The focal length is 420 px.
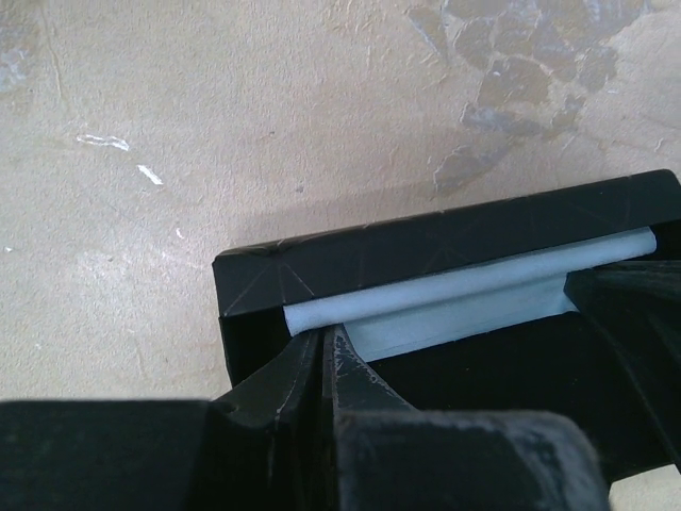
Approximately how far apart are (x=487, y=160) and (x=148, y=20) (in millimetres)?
134

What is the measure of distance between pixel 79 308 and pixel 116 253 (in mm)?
24

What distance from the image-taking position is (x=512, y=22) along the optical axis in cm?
16.0

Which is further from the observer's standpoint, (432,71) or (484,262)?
(432,71)

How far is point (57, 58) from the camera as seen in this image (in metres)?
0.141

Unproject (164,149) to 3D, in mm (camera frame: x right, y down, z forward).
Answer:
(-65, -39, 147)

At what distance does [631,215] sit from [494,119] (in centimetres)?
6.0

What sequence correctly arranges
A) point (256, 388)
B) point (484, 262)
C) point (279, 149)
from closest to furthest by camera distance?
point (256, 388) < point (484, 262) < point (279, 149)

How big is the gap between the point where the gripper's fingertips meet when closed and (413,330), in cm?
3.2

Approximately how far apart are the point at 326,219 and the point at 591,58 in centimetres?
12.5

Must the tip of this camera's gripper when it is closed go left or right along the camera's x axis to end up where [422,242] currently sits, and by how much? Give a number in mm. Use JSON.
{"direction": "right", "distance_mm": 32}

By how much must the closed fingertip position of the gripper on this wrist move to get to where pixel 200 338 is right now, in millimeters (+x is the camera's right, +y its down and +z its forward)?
(-46, 4, 5)

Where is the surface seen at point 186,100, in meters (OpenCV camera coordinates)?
(-0.057, -0.057, 0.147)

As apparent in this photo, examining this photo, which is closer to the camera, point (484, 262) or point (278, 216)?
point (484, 262)

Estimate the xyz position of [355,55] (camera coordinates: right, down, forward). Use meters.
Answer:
(0.004, -0.076, 0.153)

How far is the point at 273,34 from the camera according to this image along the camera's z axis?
149mm

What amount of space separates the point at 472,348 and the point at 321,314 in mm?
62

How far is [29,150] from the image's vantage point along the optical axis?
0.465 ft

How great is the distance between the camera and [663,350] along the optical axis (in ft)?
0.401

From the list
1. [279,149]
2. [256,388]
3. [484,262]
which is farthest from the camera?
[279,149]

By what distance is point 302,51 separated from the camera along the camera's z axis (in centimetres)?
15.1

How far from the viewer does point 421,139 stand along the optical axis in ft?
0.519

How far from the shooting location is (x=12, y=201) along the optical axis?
14.2 centimetres

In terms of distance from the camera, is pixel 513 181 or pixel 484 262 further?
pixel 513 181

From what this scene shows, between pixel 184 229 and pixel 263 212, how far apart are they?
0.029 metres

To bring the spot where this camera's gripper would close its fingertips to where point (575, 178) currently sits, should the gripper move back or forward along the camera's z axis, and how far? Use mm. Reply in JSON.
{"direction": "forward", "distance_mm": 19}

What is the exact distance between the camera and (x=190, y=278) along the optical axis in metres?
0.151
